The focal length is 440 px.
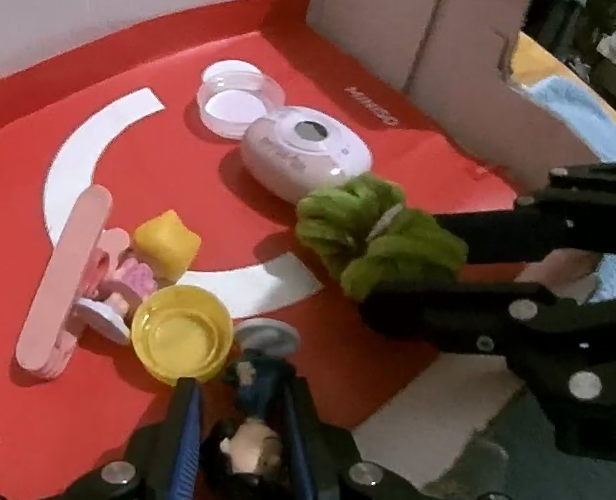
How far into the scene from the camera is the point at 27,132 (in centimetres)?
17.3

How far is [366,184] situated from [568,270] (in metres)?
0.082

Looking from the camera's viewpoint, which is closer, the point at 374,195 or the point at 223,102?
the point at 374,195

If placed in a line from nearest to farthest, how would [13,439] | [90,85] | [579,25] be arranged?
1. [13,439]
2. [90,85]
3. [579,25]

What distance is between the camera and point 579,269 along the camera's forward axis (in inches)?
5.40

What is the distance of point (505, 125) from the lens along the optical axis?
205mm

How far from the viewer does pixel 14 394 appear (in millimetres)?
112

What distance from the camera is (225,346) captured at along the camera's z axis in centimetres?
12.1

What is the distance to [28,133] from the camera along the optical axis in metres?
0.173

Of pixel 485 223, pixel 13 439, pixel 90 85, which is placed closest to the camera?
pixel 13 439

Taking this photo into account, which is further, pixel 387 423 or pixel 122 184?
pixel 122 184

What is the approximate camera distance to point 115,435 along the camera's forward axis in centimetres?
11.3

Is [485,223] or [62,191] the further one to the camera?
[62,191]

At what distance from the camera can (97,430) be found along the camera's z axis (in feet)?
0.370

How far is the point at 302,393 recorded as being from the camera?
0.108 m

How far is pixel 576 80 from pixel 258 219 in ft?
1.314

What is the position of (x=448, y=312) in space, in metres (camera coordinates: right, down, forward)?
(0.038, 0.016, 0.113)

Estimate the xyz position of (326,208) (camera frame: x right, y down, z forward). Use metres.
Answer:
(0.006, -0.014, 0.145)

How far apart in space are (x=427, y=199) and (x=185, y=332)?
12.3 centimetres

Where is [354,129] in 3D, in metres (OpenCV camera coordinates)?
(0.024, -0.060, 0.214)

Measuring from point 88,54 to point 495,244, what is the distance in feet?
0.654

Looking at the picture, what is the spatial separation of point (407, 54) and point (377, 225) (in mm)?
141

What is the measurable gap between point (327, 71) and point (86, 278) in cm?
18.0
